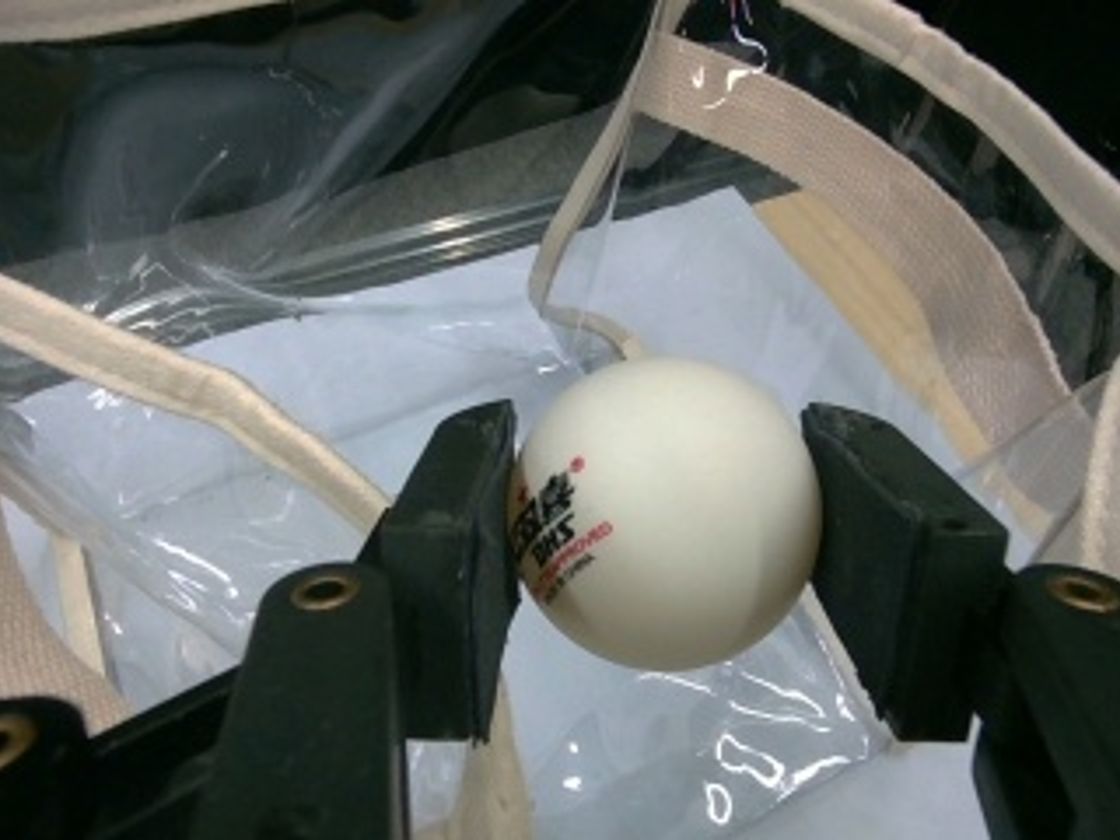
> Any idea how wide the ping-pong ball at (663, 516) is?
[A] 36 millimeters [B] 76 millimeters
A
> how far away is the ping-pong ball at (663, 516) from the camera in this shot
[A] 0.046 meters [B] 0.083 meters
B
